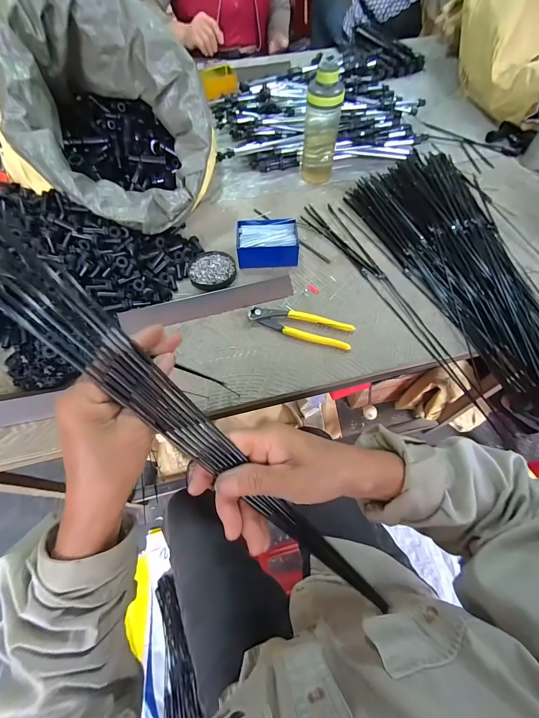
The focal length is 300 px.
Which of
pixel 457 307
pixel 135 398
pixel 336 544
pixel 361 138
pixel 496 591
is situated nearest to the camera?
pixel 135 398

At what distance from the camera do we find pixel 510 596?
0.715 ft

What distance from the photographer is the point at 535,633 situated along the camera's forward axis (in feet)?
0.66

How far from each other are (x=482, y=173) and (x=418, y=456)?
0.81 metres

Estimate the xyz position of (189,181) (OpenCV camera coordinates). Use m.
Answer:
(-0.144, -0.318, 0.536)

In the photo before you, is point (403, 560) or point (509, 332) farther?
point (403, 560)

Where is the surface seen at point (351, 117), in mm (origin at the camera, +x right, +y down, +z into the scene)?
(192, -569, 703)

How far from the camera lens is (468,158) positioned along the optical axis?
0.76m

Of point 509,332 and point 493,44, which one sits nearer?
point 509,332

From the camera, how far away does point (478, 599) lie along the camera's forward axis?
0.790ft

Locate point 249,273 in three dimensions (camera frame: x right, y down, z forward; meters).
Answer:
(-0.037, -0.157, 0.550)

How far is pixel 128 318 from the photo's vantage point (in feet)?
1.57

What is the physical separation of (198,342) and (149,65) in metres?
0.46

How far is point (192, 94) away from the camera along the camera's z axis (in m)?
0.50

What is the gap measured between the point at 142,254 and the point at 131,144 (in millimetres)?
228

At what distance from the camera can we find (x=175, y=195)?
1.755ft

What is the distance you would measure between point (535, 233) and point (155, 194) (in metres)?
0.74

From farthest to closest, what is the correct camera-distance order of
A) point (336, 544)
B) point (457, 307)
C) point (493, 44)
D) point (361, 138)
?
point (493, 44) → point (361, 138) → point (336, 544) → point (457, 307)

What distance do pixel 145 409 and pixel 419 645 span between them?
274mm

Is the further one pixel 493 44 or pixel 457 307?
pixel 493 44

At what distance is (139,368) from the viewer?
204 millimetres

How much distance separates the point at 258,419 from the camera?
114.6 centimetres
